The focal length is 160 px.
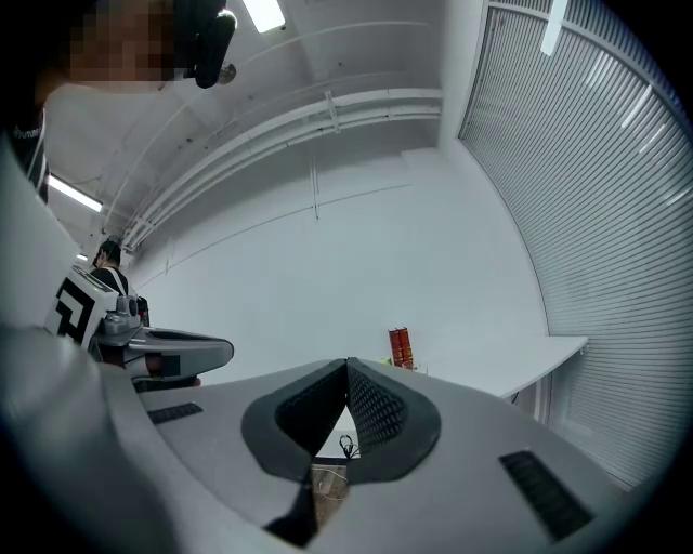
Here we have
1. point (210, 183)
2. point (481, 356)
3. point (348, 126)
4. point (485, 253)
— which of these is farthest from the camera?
point (210, 183)

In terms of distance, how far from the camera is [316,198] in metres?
1.382

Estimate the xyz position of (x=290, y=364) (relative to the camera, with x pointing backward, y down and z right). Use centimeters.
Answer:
(-107.7, 63.5, -40.9)

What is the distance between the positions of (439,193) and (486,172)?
41.5 cm

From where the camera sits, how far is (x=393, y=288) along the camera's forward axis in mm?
1080

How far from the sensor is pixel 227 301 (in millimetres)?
1302

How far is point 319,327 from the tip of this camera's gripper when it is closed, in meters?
1.058

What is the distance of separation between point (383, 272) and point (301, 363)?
2.850 ft

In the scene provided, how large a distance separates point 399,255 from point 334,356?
32.66 inches

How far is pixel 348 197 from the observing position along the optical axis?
1.325 m

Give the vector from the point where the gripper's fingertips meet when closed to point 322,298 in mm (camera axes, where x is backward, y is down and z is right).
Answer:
(-1047, 98, -170)

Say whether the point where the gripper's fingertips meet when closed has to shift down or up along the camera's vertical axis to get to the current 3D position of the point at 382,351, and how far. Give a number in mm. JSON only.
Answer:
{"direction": "down", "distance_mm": 428}

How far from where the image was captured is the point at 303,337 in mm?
1109

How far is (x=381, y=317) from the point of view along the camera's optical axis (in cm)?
104.9

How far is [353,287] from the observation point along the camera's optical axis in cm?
113.2

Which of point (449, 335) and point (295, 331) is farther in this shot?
point (295, 331)

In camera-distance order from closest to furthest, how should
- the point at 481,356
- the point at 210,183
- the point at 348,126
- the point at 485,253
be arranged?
the point at 481,356
the point at 485,253
the point at 348,126
the point at 210,183

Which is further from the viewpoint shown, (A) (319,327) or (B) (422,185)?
(B) (422,185)

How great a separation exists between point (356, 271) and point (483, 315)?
0.948 meters

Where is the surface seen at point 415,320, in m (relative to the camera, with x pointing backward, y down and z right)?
(-1.004, 0.287, 0.445)

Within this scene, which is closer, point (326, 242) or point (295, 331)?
point (295, 331)

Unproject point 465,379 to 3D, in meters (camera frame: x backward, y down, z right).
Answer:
(-0.840, 0.678, 0.780)

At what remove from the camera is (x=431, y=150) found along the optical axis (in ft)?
4.333

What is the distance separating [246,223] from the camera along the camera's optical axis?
148.0cm

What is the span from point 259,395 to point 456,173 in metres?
1.842

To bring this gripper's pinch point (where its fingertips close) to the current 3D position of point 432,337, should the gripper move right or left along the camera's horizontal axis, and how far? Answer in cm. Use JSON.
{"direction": "right", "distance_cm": 56.2}

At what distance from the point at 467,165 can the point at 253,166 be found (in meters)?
2.388
